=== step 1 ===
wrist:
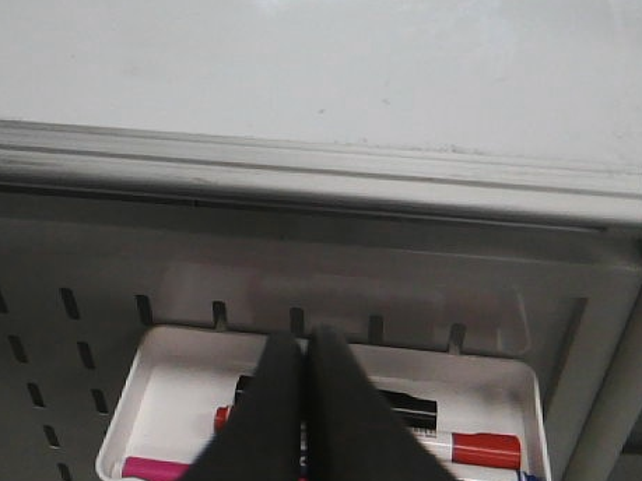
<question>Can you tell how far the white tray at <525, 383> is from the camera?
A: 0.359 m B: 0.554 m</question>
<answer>A: 0.359 m</answer>
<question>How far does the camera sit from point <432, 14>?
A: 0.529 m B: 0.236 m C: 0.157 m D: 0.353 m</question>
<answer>B: 0.236 m</answer>
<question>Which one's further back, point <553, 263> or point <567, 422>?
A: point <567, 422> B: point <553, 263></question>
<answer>A: point <567, 422></answer>
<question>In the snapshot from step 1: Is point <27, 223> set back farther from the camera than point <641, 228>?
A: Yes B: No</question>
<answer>A: Yes</answer>
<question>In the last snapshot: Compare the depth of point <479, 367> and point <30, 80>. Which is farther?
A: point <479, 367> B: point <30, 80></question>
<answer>A: point <479, 367></answer>
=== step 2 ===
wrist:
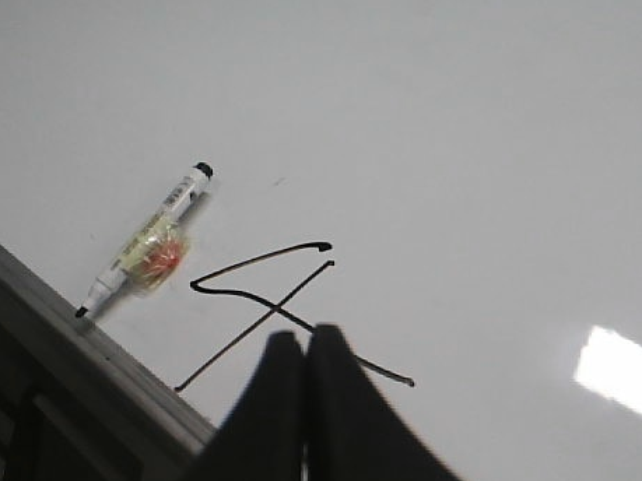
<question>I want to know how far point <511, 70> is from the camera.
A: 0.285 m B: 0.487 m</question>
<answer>B: 0.487 m</answer>
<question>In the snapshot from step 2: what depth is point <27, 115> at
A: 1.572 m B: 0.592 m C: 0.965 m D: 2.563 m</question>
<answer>B: 0.592 m</answer>
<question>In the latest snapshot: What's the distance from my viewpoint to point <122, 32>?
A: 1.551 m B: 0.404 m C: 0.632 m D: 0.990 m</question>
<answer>C: 0.632 m</answer>
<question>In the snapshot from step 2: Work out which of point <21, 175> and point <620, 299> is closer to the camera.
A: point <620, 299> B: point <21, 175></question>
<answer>A: point <620, 299></answer>
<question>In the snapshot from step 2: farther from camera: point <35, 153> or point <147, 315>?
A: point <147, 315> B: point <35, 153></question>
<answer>B: point <35, 153></answer>
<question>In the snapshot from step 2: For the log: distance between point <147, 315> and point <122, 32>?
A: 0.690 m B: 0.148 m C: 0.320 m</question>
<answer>C: 0.320 m</answer>
